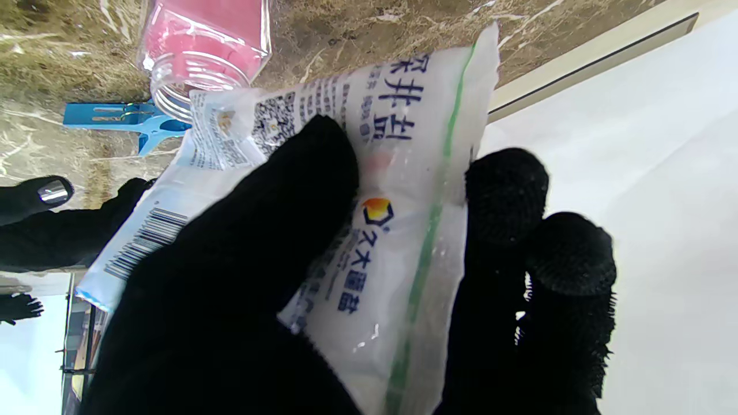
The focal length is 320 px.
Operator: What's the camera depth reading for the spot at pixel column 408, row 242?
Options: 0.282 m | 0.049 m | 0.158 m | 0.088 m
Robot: 0.088 m
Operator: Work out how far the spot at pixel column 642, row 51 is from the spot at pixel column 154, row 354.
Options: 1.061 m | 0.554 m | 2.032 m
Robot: 0.554 m
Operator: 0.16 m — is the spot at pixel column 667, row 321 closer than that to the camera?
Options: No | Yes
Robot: No
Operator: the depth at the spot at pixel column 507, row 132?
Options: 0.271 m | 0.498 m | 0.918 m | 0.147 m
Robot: 0.498 m
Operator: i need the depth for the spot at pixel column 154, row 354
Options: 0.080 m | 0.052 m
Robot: 0.052 m
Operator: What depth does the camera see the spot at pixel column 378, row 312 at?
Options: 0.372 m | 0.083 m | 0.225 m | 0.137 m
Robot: 0.083 m
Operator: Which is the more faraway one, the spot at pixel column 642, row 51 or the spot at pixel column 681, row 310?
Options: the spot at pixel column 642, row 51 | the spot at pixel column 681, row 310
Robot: the spot at pixel column 642, row 51
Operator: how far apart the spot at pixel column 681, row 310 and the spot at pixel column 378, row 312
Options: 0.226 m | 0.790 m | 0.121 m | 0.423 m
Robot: 0.423 m
